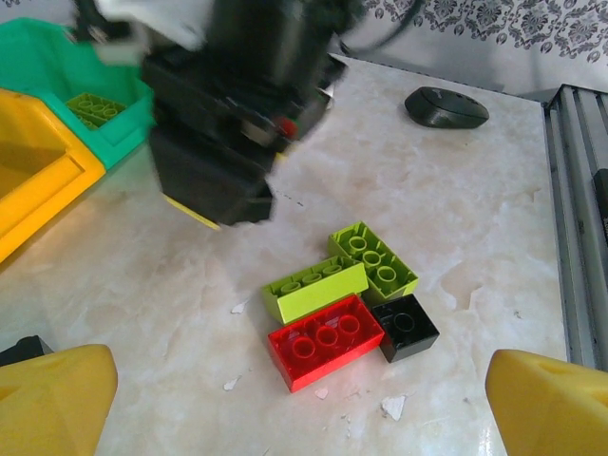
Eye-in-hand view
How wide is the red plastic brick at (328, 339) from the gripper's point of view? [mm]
roughly 35 millimeters

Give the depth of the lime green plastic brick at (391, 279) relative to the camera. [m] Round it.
roughly 0.25 meters

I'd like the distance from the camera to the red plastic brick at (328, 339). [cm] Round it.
roughly 23 centimeters

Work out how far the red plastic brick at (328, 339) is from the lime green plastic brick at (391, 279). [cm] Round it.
roughly 6 centimeters

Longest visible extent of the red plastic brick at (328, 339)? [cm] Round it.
roughly 6 centimeters

